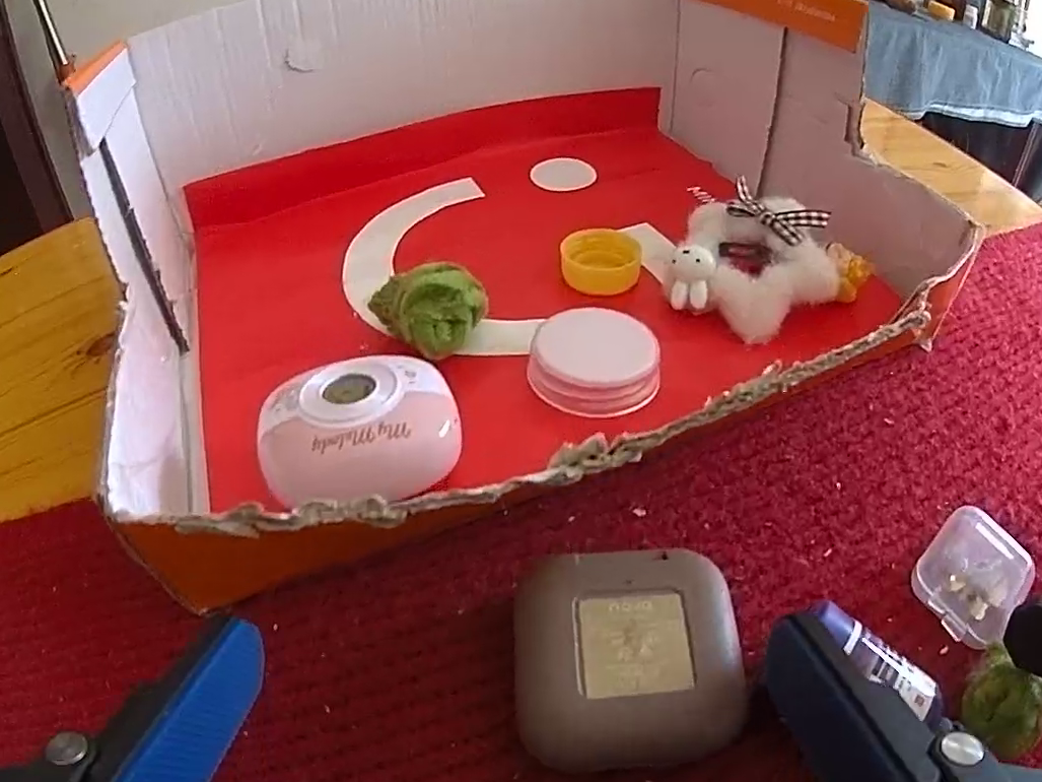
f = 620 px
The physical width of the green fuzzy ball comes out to 1.2 inches.
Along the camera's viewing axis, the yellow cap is 9.0 inches out.
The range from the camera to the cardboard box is 9.5 inches.
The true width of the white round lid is 1.5 inches.
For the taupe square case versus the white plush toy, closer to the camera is the taupe square case.
